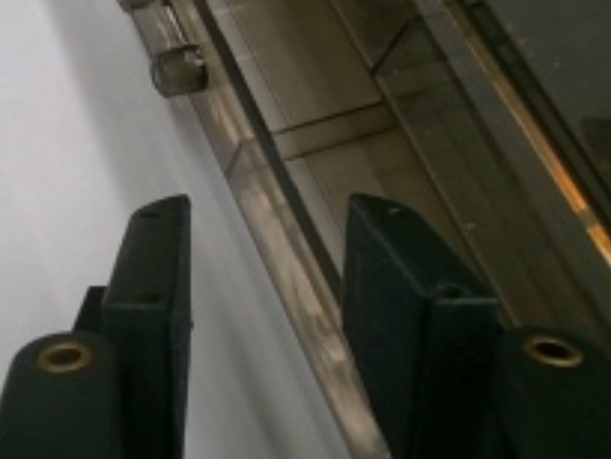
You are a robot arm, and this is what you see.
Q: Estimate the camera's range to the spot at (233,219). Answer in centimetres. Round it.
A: 16 centimetres
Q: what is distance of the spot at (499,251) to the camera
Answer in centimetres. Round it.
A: 10 centimetres
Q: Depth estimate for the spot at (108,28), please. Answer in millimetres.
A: 168 millimetres
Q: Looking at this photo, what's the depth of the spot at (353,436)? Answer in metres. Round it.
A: 0.13 metres
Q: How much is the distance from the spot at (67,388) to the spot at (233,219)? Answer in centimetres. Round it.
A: 10 centimetres
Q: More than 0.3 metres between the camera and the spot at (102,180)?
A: nope
